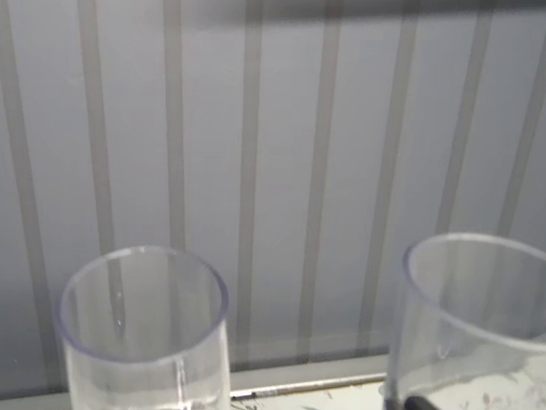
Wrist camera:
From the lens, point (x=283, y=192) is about 39.6 centimetres away.
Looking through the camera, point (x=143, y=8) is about 29.9 centimetres away.
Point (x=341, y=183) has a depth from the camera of 40.9 centimetres.
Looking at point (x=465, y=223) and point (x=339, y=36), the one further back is point (x=465, y=223).
